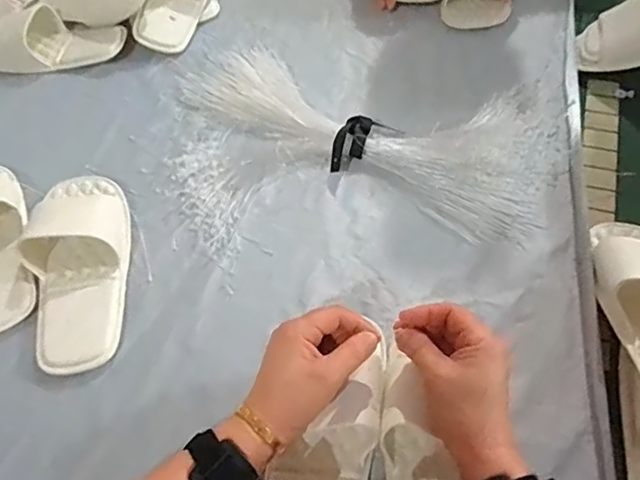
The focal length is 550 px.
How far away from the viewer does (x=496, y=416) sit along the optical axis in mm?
382

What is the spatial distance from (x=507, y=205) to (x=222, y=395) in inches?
13.93

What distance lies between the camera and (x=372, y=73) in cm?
74.6

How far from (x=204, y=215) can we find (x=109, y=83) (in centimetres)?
29.1

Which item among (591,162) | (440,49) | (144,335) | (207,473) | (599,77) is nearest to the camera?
(207,473)

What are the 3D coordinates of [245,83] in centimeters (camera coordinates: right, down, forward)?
(-9.7, -20.5, 72.2)

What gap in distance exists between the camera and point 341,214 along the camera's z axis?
2.001 ft

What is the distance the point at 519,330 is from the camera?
51.4 cm

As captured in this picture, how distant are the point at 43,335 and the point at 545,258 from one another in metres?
0.505

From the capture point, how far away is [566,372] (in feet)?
1.596

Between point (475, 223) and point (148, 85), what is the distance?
47.7 centimetres

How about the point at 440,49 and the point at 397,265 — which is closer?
the point at 397,265

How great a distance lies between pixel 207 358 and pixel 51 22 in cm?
59.0

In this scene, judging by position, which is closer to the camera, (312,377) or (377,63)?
(312,377)

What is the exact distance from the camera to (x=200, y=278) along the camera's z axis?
1.891ft

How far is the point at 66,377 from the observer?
1.726 ft

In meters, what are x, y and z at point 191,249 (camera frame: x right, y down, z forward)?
(-0.138, 0.010, 0.596)

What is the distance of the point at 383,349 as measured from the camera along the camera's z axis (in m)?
0.498

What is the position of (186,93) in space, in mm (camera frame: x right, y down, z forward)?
(-177, -196, 737)

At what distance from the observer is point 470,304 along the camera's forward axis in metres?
0.535

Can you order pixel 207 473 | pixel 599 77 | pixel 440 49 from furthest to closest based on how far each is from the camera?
1. pixel 440 49
2. pixel 599 77
3. pixel 207 473

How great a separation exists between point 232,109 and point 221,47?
132 millimetres

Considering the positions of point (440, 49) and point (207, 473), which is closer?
point (207, 473)
